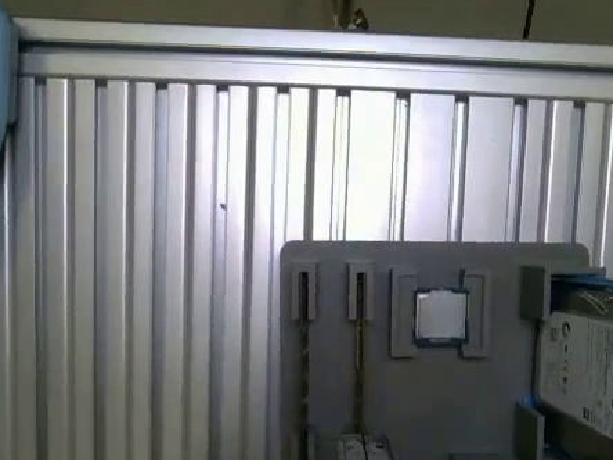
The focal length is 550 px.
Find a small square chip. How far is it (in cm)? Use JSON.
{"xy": [439, 316], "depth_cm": 35.3}
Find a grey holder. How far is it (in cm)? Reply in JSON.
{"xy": [433, 406], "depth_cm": 37.0}
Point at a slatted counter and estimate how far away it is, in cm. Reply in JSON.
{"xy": [155, 311], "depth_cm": 37.0}
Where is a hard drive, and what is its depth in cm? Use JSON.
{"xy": [610, 392], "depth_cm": 27.7}
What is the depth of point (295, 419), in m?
0.365
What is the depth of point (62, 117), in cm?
35.6
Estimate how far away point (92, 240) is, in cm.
36.3
